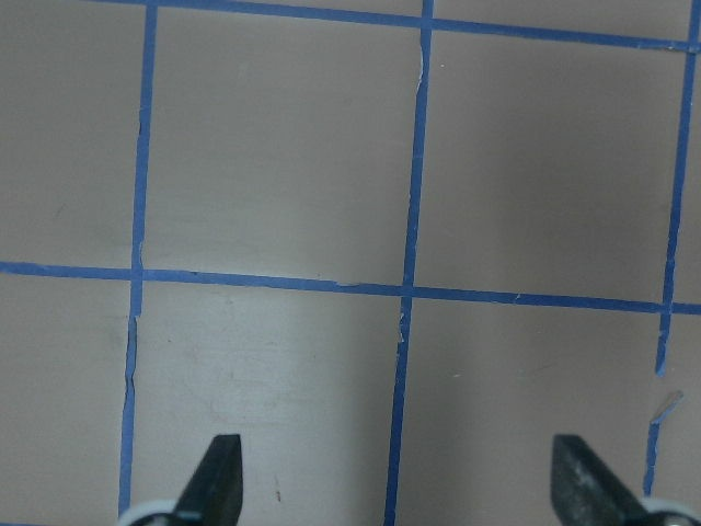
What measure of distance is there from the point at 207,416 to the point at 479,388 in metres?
0.249

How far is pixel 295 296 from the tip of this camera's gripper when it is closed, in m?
0.305

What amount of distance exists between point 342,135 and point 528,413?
0.307 meters

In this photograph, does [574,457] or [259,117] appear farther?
[259,117]

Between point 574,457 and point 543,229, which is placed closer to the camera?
point 574,457

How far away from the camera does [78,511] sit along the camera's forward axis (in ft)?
1.503

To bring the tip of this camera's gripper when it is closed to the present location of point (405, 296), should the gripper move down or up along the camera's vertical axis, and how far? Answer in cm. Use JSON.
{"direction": "up", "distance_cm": 2.7}

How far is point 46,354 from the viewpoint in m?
0.450

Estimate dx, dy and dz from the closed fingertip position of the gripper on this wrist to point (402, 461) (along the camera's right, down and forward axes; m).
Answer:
(0.032, 0.126, 0.307)

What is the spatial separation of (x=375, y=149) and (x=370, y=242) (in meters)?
0.083

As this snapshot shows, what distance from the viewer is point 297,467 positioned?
0.464 meters

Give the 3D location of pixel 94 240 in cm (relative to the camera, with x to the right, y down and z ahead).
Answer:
(-23.1, -1.9, 44.8)

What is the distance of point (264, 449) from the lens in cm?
46.2

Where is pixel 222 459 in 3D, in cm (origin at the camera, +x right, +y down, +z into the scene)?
(-3.4, 5.0, 12.9)

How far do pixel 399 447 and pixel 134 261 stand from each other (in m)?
0.293

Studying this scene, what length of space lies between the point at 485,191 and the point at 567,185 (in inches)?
2.98

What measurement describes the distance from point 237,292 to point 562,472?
357 mm

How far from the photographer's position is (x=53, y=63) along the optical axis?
17.31 inches

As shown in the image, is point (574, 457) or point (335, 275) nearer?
point (574, 457)

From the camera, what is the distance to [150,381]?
1.493 ft

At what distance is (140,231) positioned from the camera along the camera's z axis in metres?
0.449

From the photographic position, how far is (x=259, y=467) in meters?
0.462

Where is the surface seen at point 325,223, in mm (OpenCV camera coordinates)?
(-27, -35, 455)

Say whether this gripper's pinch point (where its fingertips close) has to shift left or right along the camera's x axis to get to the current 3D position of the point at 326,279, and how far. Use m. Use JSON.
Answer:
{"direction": "left", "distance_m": 0.038}

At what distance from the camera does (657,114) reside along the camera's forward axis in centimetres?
46.1
